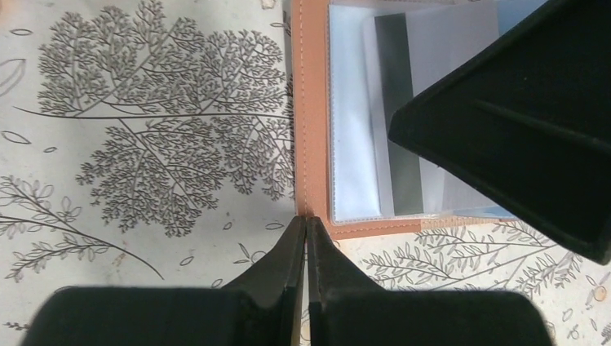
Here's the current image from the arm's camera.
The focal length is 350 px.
Q1. closer one? the spot at pixel (487, 283) / the spot at pixel (342, 158)
A1. spot at pixel (342, 158)

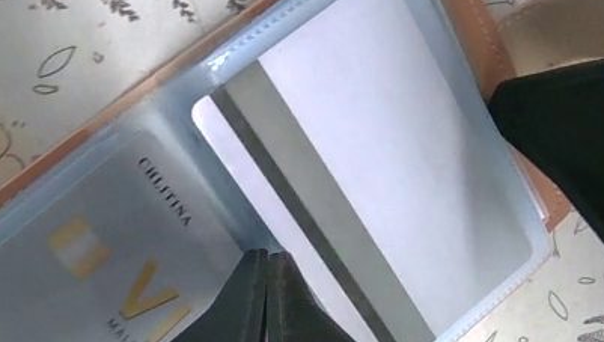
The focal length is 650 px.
Q2. closer one? the spot at pixel (470, 61) / the pale blue card at (91, 268)
A2. pale blue card at (91, 268)

